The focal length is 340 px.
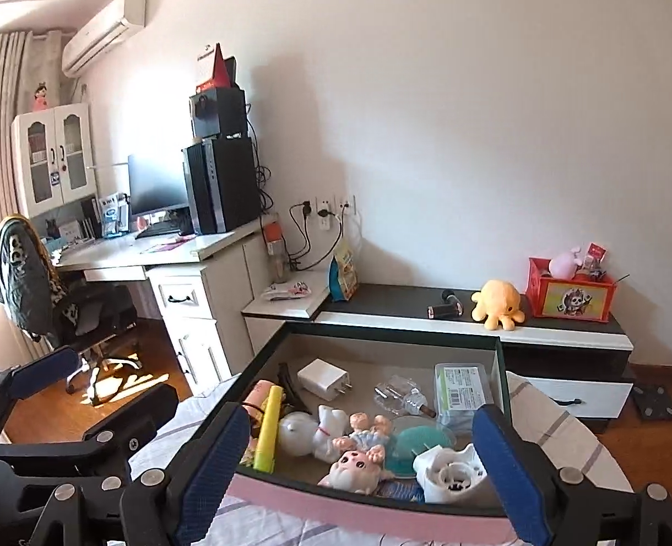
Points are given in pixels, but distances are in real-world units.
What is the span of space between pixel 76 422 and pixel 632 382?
254.7 centimetres

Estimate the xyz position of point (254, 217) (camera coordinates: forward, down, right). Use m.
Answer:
(1.435, -0.245, -0.351)

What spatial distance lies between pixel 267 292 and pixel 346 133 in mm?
733

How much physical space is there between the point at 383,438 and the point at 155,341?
2139mm

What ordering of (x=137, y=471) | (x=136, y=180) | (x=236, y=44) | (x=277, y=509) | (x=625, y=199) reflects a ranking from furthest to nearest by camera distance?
1. (x=136, y=180)
2. (x=236, y=44)
3. (x=625, y=199)
4. (x=137, y=471)
5. (x=277, y=509)

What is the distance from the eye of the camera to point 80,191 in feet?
5.957

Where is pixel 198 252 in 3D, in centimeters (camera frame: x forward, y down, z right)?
(107.8, -8.0, -46.1)

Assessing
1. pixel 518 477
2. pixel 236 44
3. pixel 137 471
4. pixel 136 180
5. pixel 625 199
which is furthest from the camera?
pixel 136 180

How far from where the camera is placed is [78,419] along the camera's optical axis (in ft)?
4.290

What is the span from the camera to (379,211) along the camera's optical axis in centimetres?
138.1

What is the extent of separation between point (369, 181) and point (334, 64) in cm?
53.7

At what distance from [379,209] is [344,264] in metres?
0.272

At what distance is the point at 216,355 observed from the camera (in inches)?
48.08

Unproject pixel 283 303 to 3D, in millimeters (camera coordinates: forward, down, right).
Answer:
(1294, 114, -202)

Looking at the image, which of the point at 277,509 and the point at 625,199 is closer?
the point at 277,509

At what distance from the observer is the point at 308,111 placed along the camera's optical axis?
4.358ft

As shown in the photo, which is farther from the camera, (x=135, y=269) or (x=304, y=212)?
(x=304, y=212)

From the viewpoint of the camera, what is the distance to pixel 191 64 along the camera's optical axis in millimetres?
1416

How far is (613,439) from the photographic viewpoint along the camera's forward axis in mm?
877

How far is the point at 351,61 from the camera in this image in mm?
1201

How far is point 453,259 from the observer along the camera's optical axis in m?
1.342

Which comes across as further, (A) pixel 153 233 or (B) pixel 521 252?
(A) pixel 153 233

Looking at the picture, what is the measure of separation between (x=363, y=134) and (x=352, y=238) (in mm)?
448
